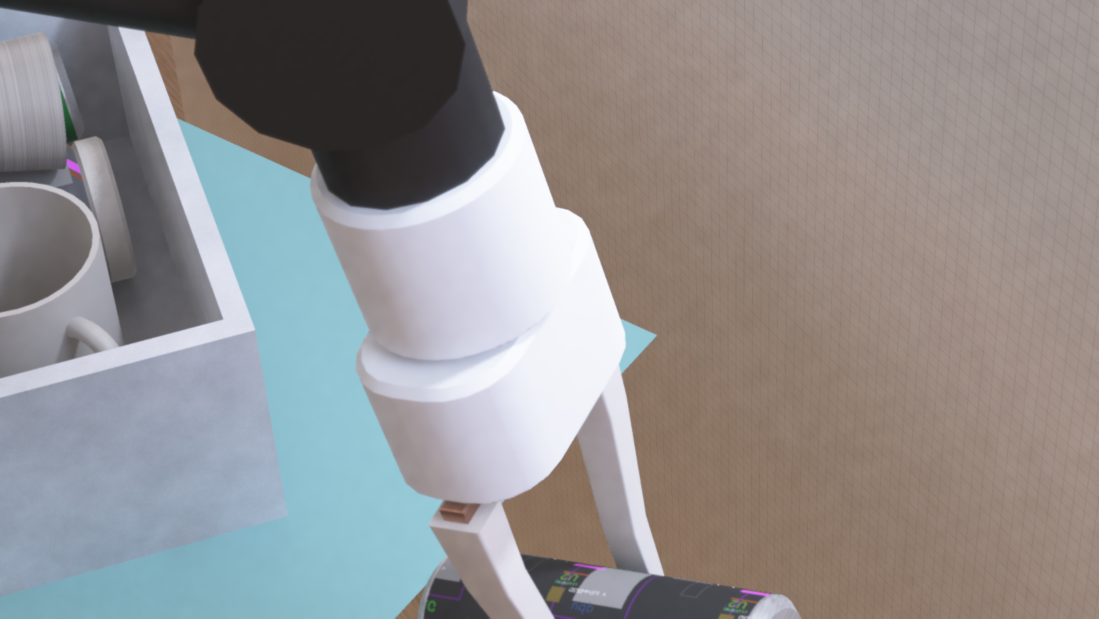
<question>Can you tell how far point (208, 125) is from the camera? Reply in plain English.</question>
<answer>Its depth is about 238 cm.</answer>
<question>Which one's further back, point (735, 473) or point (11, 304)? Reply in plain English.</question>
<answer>Point (735, 473) is deeper.</answer>
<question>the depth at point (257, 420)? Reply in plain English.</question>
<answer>It's about 120 cm away.</answer>
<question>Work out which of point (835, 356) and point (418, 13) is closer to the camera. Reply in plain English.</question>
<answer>point (418, 13)</answer>
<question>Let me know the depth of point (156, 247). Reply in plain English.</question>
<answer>The depth is 138 cm.</answer>
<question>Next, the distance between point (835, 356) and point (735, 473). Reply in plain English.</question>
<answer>21 cm or so.</answer>
